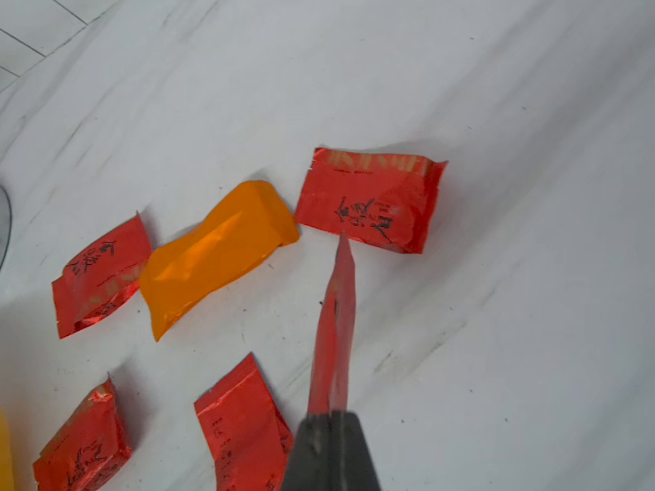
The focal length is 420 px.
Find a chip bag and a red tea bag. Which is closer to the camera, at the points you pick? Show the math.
Chip bag: at (247, 226), depth ≈ 29.5 cm
Red tea bag: at (98, 283), depth ≈ 34.6 cm
Compare the depths: 29.5 < 34.6
Answer: chip bag
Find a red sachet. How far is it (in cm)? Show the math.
Pixel: (368, 195)
Edges: (356, 240), (380, 153)
Span in the image = sqrt((380 - 356)^2 + (240 - 153)^2) = 90 px
Physical span ≈ 5.7 cm
Distance from the camera = focal length * physical span / span in the image = 420 * 5.7 / 90 = 26.6 cm
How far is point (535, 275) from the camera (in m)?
0.232
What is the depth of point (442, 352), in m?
0.241
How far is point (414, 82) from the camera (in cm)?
29.8
